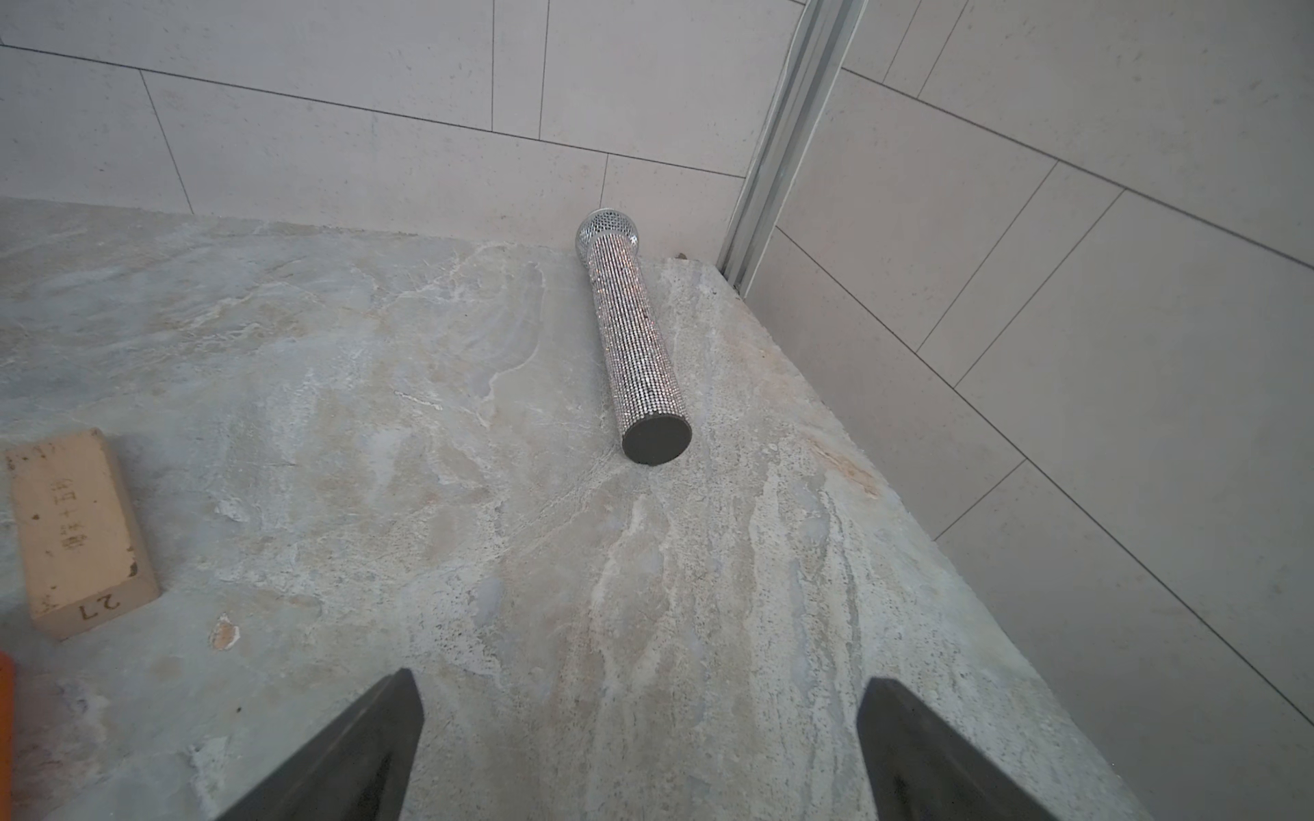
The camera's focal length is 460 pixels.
Could you tell me the width of the silver glitter-covered microphone? Write numbers in words.

four centimetres

